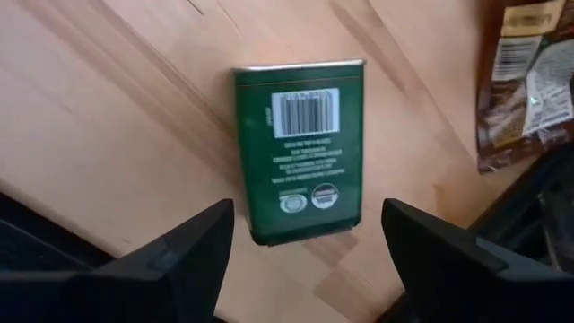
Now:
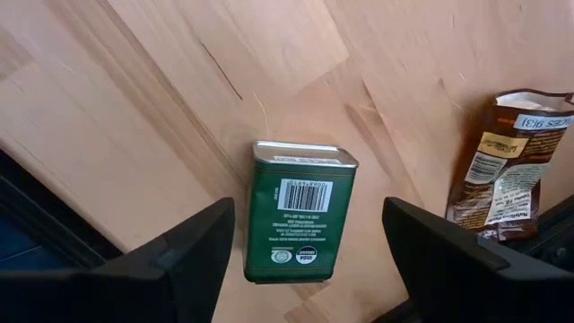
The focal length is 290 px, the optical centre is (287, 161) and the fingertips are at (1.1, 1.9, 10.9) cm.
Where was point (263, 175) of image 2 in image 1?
[247, 93]
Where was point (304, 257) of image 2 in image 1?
[322, 200]
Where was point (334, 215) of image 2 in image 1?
[348, 135]
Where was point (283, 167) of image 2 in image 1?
[270, 75]
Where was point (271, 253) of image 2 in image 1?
[279, 201]
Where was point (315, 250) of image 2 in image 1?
[334, 188]
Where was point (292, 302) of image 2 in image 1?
[319, 273]
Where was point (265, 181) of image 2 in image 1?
[251, 101]
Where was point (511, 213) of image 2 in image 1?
[551, 116]
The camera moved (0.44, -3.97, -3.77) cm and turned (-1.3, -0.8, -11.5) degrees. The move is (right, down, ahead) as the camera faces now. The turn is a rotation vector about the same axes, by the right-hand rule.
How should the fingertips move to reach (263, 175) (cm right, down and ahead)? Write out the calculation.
Same point in image 1: (247, 93)
Lens distortion: small
With the camera's turn undone = (247, 93) rotated by (1.3, 0.8, 11.5) degrees = (266, 80)
Parallax in y = 80 - 175 = -95 px
Pixels from centre = 80 - 161 = -81 px
Depth = (focal length × move down - pixels from centre × move ahead) / parallax = (290 × (-3.97) - (-81) × (-3.77)) / (-95) = (-1151.3 - 305.37) / (-95) = -1456.67 / (-95) = 15.3 cm
Right of the camera = (x - centre x) × depth / focal length = (263 - 287) × 15.3 / 290 = -1.3 cm
Down from the camera = (y - centre y) × depth / focal length = (175 - 161) × 15.3 / 290 = 0.7 cm
From the fingertips = (right, down, depth) - fingertips = (-1.3, 0.7, 15.3) - (1.1, 1.9, 10.9) = (-2.4, -1.2, 4.4) cm
If I closed now, would that point be between the fingertips? no
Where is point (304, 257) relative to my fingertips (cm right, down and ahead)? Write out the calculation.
Same point in image 1: (322, 200)
Lens distortion: small
With the camera's turn undone = (322, 200) rotated by (1.3, 0.8, 11.5) degrees = (318, 200)
Parallax in y = 200 - 257 = -57 px
Pixels from centre = 200 - 161 = 39 px
Depth = (focal length × move down - pixels from centre × move ahead) / parallax = (290 × (-3.97) - 39 × (-3.77)) / (-57) = (-1151.3 - (-147.03)) / (-57) = -1004.27 / (-57) = 17.6 cm
Right of the camera = (x - centre x) × depth / focal length = (304 - 287) × 17.6 / 290 = 1.0 cm
Down from the camera = (y - centre y) × depth / focal length = (257 - 161) × 17.6 / 290 = 5.8 cm
From the fingertips = (right, down, depth) - fingertips = (1.0, 5.8, 17.6) - (1.1, 1.9, 10.9) = (-0.1, 3.9, 6.7) cm
If I closed now, would that point be between the fingertips? no
